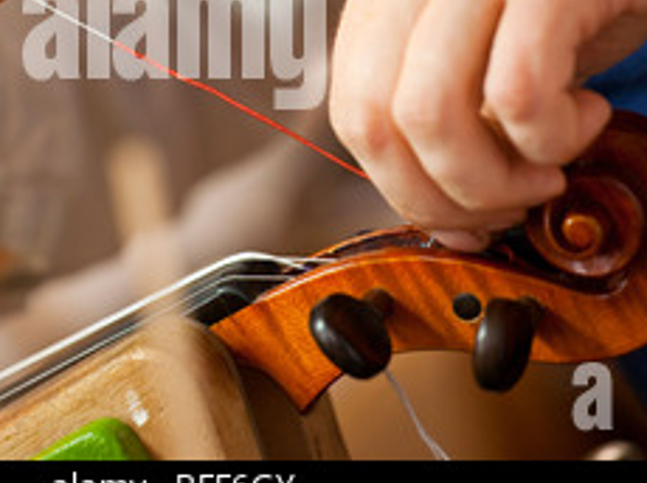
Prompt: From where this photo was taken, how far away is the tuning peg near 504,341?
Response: Approx. 40.4 centimetres

